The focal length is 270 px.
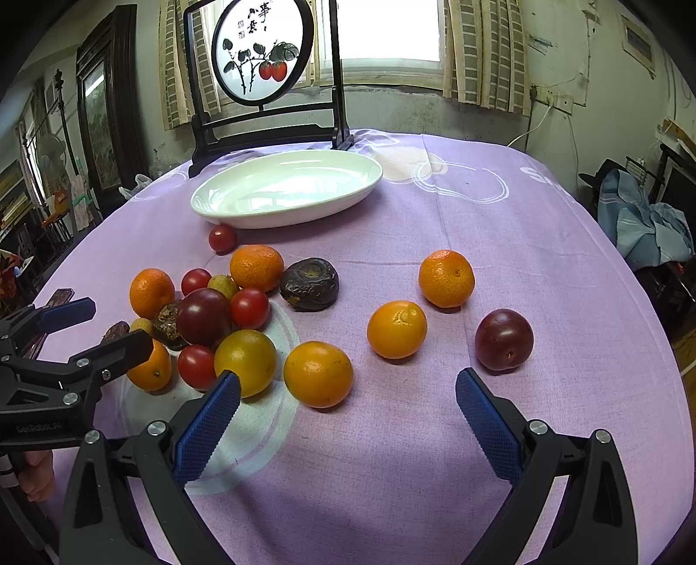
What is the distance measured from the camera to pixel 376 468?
0.118 m

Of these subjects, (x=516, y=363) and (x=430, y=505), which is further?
(x=516, y=363)

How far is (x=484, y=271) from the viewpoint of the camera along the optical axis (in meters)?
0.217

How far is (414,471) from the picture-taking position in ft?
0.376

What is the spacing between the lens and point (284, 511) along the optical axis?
101 mm

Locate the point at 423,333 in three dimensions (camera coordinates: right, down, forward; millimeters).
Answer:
(43, 22, 150)

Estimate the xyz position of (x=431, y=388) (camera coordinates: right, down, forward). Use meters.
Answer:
(0.049, 0.055, 0.150)

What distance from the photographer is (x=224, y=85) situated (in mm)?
426

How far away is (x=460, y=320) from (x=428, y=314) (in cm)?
2.4

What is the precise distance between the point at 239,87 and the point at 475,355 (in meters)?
0.656

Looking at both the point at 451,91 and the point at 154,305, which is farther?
the point at 451,91

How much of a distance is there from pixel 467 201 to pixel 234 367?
31.4 cm

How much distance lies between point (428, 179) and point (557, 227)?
0.195 metres

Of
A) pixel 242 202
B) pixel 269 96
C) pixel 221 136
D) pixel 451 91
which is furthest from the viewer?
pixel 221 136

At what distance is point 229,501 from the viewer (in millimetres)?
102

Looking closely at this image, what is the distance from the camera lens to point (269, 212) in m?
0.231

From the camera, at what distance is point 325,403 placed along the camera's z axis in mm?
131

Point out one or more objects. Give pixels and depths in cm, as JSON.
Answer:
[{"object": "plum", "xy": [503, 339], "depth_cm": 13.6}, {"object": "orange", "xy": [318, 374], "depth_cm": 12.7}, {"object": "plate", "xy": [287, 189], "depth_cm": 34.8}]
